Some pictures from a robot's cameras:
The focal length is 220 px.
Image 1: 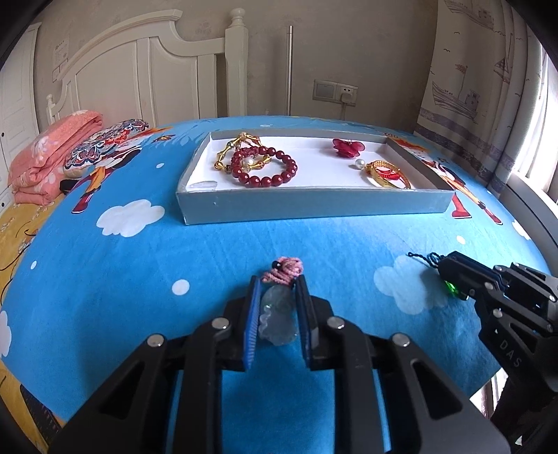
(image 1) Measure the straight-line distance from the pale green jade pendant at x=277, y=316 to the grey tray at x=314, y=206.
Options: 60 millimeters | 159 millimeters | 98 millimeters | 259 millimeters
98 millimeters
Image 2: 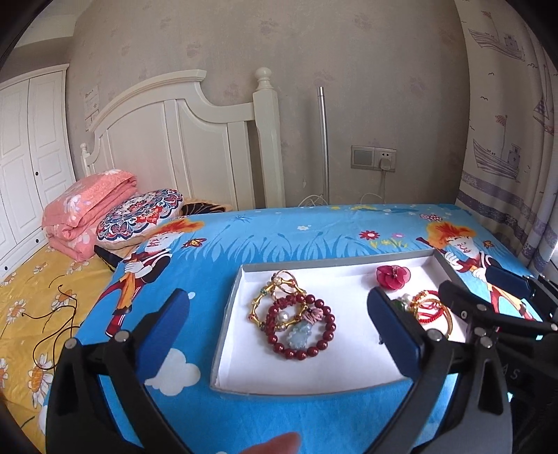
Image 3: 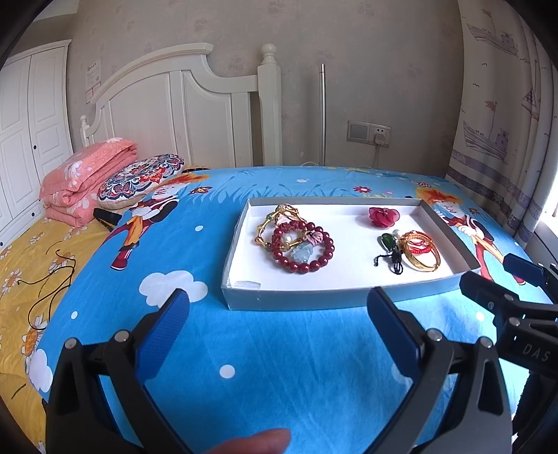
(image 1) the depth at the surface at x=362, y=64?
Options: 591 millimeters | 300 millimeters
591 millimeters
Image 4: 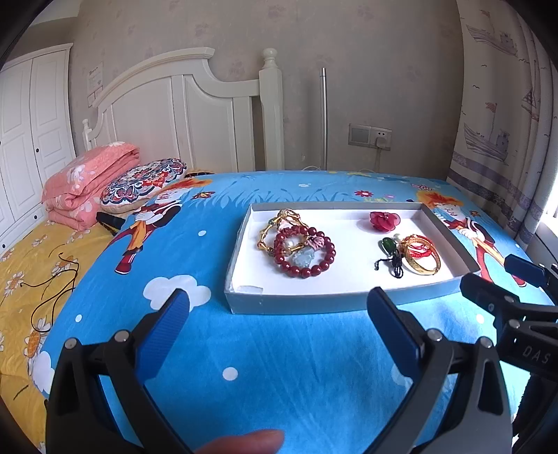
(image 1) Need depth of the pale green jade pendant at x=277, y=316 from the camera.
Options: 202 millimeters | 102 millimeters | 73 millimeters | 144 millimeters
102 millimeters
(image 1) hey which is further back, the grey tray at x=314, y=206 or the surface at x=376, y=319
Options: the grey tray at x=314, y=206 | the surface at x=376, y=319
the grey tray at x=314, y=206
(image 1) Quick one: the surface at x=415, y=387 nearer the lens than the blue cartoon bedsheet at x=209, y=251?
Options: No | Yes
Yes
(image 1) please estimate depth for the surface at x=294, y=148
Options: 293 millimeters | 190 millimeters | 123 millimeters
293 millimeters
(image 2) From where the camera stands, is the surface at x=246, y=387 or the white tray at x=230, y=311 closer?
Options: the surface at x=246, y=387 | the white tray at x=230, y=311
the surface at x=246, y=387
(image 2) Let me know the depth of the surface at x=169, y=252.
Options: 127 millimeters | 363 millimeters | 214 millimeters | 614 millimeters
363 millimeters
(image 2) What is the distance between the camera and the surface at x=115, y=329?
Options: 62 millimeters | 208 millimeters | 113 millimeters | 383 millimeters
208 millimeters
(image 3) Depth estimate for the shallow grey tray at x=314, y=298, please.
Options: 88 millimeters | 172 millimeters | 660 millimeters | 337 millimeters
172 millimeters
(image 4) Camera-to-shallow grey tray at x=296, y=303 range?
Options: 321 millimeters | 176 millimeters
176 millimeters
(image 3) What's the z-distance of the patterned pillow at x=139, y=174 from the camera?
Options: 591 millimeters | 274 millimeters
591 millimeters
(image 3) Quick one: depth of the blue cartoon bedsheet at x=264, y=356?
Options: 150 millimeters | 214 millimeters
150 millimeters
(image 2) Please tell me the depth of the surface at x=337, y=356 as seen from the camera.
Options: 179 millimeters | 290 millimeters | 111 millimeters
179 millimeters
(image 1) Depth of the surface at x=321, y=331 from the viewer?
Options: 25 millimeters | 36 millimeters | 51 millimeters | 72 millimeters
72 millimeters
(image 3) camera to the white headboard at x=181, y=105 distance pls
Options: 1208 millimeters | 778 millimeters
778 millimeters
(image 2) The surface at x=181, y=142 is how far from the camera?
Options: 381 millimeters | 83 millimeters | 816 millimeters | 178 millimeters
816 millimeters
